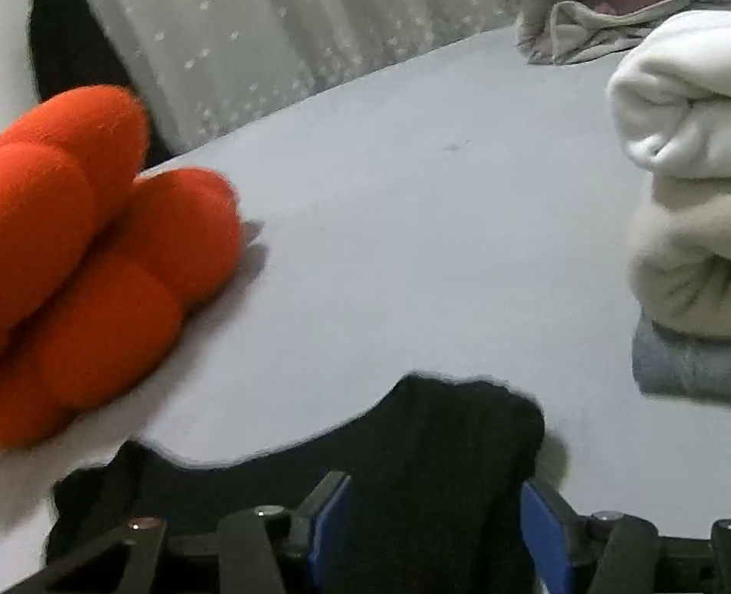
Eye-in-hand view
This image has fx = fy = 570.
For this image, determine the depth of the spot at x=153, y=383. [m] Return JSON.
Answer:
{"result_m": 0.411}
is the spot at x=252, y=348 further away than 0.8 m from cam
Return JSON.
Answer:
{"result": false}
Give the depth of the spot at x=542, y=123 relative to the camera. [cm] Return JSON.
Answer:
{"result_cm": 50.4}
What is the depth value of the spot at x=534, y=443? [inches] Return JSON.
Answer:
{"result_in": 7.6}
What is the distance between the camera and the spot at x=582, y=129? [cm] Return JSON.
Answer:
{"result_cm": 45.3}
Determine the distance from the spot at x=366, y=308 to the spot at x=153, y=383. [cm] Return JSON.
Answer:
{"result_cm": 18.1}
